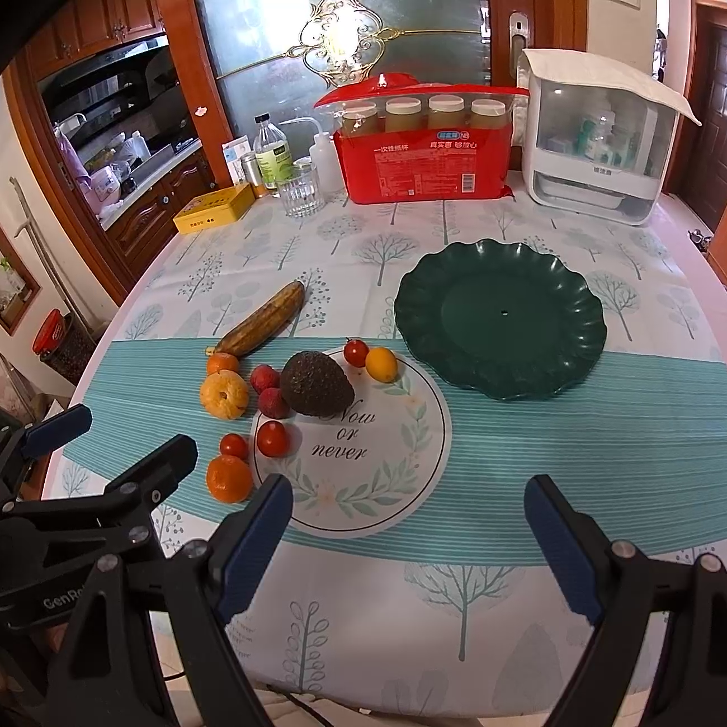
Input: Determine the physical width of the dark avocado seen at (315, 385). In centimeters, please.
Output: about 6.1 centimeters
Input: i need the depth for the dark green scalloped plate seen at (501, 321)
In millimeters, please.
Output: about 372 millimeters
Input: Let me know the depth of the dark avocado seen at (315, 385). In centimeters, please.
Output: about 30.2 centimeters
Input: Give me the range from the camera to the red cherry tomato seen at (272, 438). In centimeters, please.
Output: about 29.9 centimeters
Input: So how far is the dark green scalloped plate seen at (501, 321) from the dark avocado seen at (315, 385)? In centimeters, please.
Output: about 21.5 centimeters
